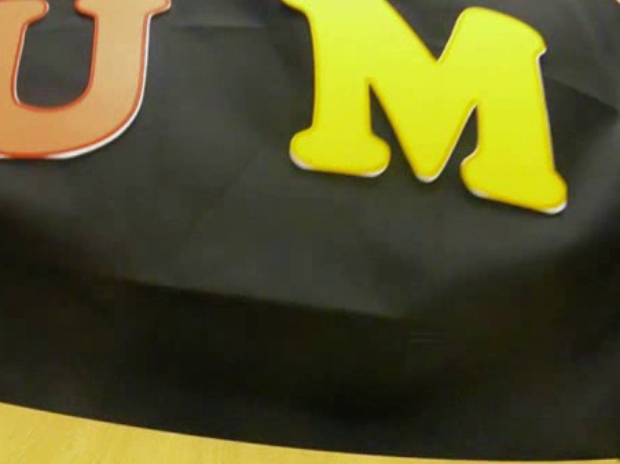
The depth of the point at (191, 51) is 494 mm.
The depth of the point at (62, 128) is 448 mm.
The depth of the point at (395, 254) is 499 mm.
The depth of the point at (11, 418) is 355 mm.
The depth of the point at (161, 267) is 456 mm.
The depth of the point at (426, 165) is 510 mm.
